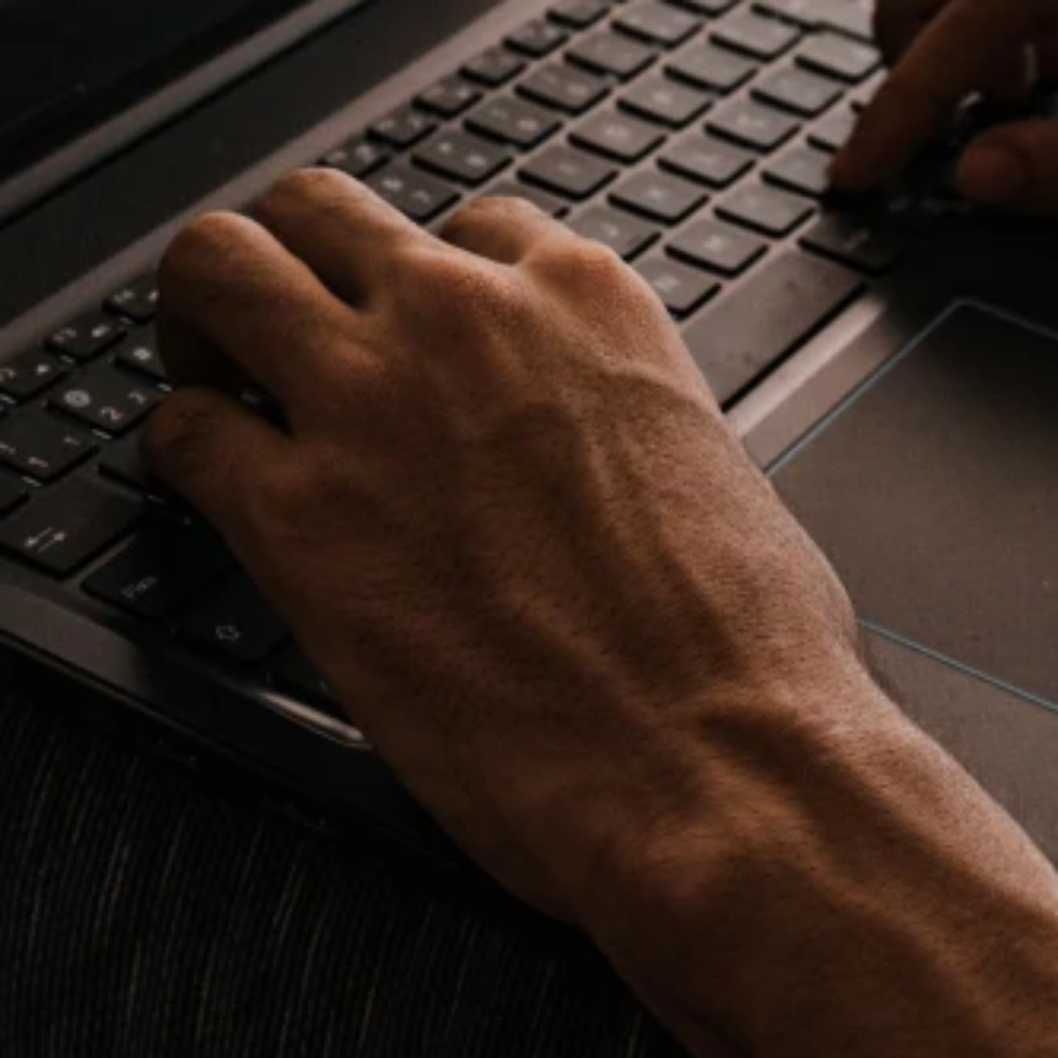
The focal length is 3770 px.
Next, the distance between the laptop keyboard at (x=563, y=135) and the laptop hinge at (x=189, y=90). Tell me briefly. Best guess: 8 centimetres.
